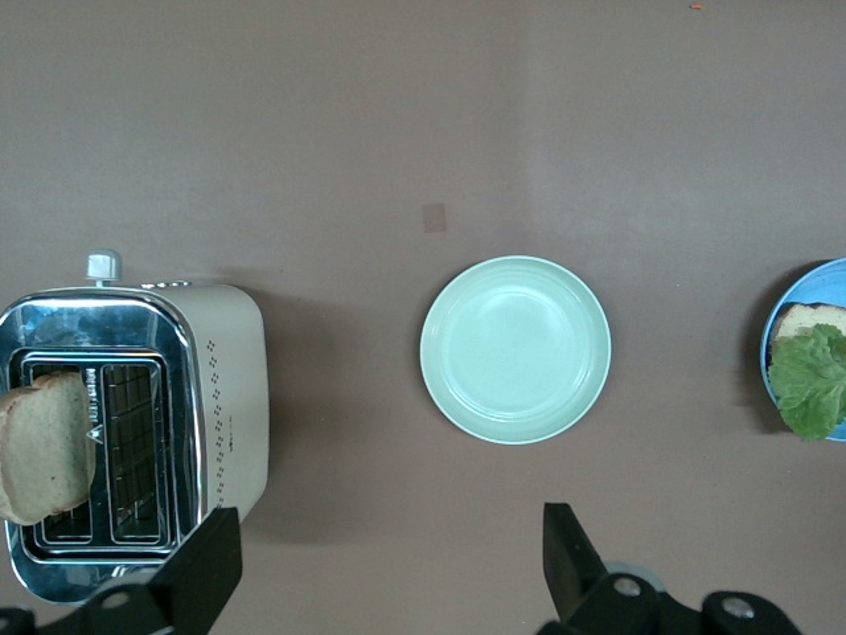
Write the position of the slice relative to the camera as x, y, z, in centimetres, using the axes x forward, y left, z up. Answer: [36.9, 27.6, -8.7]
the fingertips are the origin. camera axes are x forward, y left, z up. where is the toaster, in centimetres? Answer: [26.9, 16.0, 1.1]
